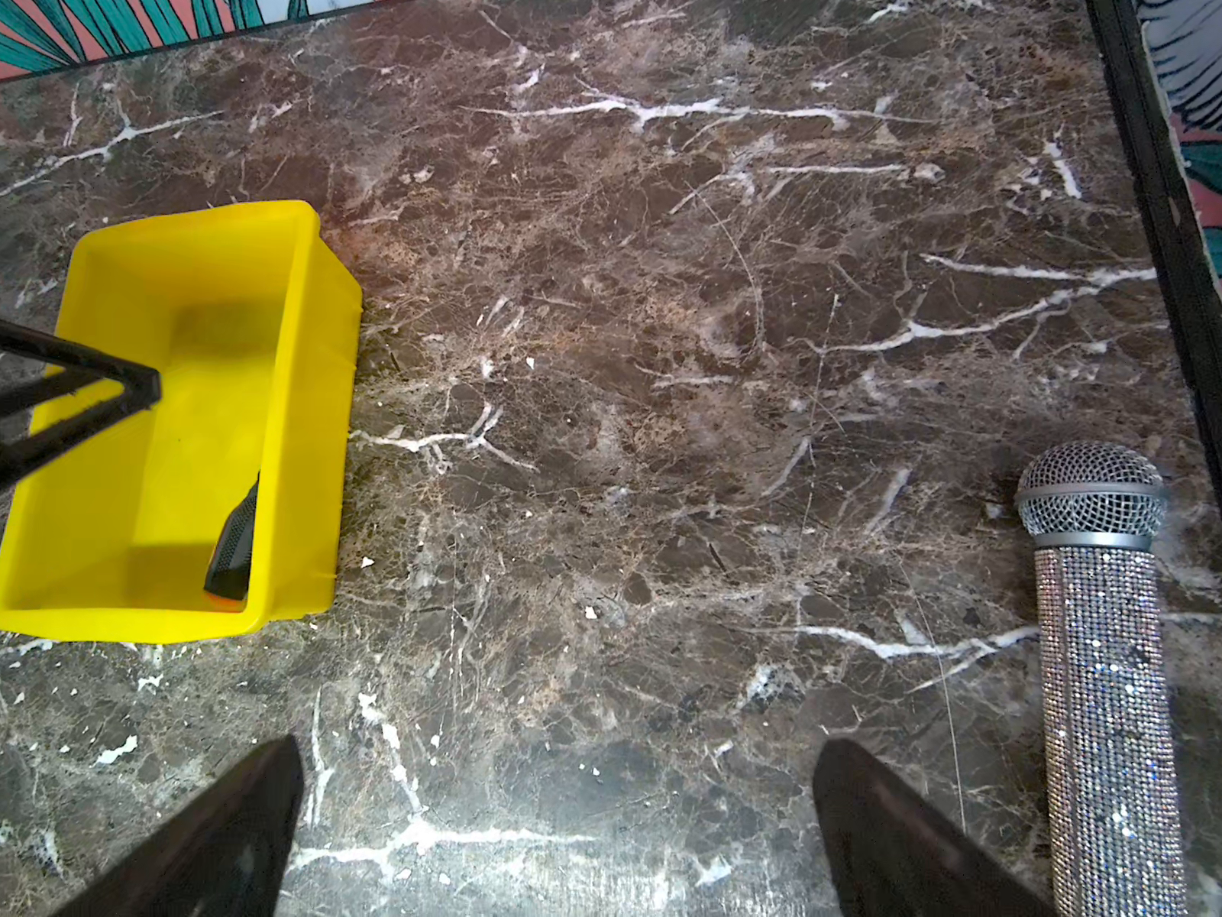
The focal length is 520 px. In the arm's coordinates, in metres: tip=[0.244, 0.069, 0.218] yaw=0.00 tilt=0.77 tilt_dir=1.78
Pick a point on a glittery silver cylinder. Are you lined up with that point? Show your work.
Glittery silver cylinder: at (1107, 711)
Where the gripper would land, going straight down: (623, 676)
Offset right in the image ≈ 0.206 m
Offset up in the image ≈ -0.008 m
Image right, in the arm's axes = (cos(yaw), sin(yaw)) = (cos(0.00), sin(0.00)) = (1.000, 0.000)
Image up, in the arm's axes = (-sin(yaw), cos(yaw)) = (0.000, 1.000)
Move = offset right · image right + offset up · image up = 0.206 · (1.000, 0.000) + (-0.008) · (0.000, 1.000) = (0.206, -0.008) m
Goal = tip + move = (0.244, 0.069) + (0.206, -0.008) = (0.450, 0.061) m
Length of the move = √(0.206² + (-0.008)²) = 0.206 m
Lined up (within 0.02 m)? 0.206 ≥ 0.02, so no
